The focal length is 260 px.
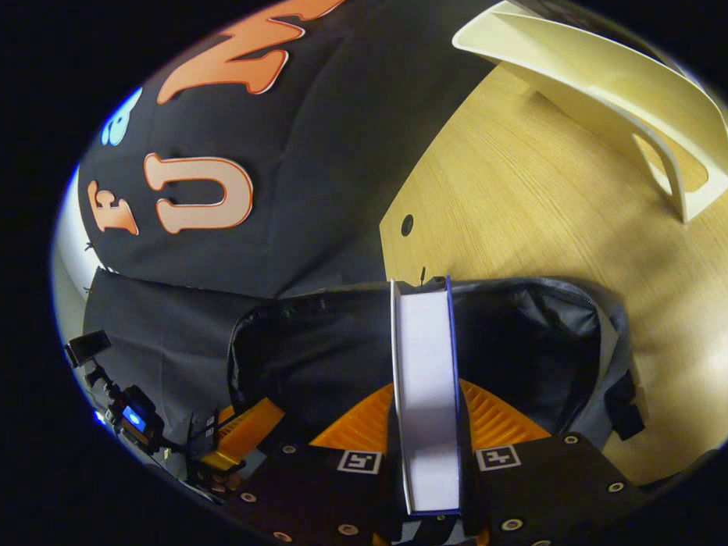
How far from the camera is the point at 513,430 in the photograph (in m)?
0.070

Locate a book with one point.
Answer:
(425, 384)

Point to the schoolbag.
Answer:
(534, 345)

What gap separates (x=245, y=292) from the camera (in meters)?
1.003

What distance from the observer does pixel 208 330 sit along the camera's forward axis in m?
0.711

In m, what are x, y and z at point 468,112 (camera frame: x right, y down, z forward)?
(0.189, -0.386, 0.388)

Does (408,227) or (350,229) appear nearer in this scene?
(408,227)

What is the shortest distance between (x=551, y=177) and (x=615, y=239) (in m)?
0.124

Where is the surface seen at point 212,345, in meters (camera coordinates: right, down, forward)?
(-0.519, 0.256, 0.693)

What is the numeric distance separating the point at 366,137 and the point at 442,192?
226 millimetres

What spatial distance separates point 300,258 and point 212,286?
1.396ft

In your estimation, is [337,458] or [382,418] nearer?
[337,458]

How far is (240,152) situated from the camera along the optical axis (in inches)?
17.79

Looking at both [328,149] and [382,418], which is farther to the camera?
[328,149]

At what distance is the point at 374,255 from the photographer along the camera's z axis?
3.066 feet

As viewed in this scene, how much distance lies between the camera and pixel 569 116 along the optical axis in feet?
0.578

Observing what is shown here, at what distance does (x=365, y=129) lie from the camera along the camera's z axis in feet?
1.530

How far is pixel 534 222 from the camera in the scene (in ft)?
0.822

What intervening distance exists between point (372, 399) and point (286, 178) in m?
0.581
